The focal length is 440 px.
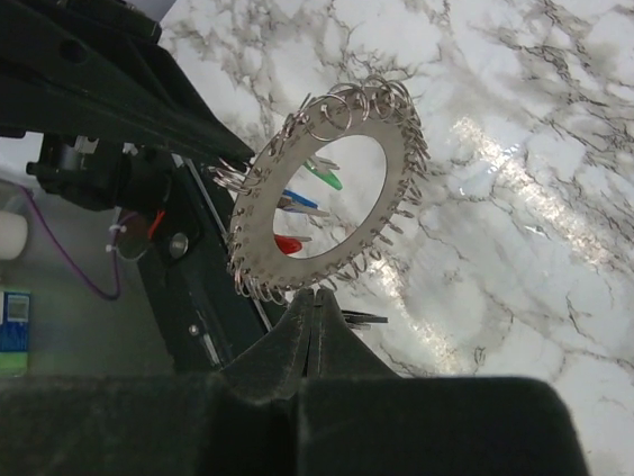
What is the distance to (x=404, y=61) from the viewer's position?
40.5 cm

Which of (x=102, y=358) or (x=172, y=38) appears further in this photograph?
(x=172, y=38)

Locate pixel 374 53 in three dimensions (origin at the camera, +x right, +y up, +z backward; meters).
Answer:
(0.056, 0.179, -0.426)

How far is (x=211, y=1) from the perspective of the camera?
0.592m

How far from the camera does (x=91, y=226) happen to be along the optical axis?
639 millimetres

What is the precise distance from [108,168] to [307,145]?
0.319 meters

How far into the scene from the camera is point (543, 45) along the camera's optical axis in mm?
336

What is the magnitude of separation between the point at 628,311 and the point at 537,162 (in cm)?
12.0

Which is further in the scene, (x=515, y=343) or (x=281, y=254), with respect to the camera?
(x=515, y=343)

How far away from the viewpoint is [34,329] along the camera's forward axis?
674 millimetres

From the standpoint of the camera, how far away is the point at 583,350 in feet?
0.927

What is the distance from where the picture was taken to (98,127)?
185 millimetres

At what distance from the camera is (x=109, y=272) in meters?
0.592

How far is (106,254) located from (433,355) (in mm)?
465

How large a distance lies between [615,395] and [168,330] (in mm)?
430

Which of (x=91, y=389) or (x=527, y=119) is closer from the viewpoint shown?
(x=91, y=389)

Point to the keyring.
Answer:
(390, 198)

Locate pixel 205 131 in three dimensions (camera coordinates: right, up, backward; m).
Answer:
(-0.049, 0.047, -0.197)
